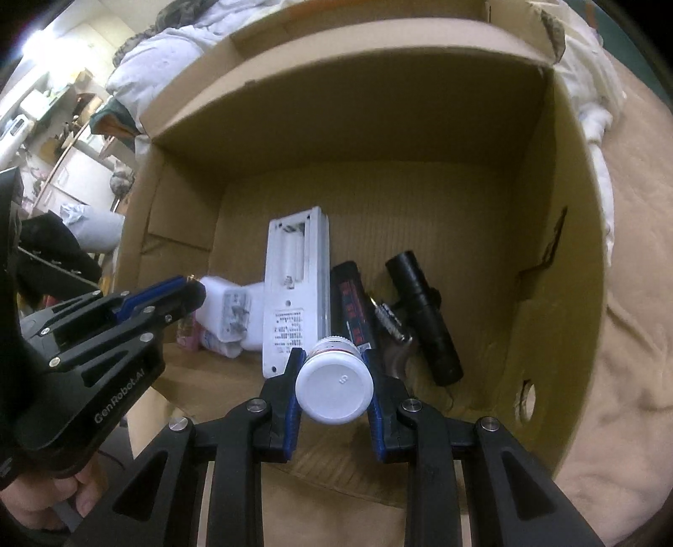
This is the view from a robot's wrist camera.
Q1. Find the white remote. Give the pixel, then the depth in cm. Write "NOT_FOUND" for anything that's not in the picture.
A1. (297, 290), 17.2cm

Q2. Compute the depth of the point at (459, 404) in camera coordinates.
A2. About 14.4cm.

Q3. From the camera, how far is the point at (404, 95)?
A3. About 10.4cm.

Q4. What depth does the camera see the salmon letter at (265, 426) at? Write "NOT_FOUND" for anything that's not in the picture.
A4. NOT_FOUND

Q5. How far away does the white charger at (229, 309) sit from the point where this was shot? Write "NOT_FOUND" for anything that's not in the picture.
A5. About 17.8cm.

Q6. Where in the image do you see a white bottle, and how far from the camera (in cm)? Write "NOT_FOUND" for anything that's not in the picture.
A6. (335, 389), 8.3cm

